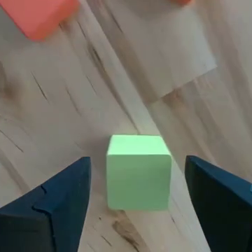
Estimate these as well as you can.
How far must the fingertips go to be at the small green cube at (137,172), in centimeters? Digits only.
0.6
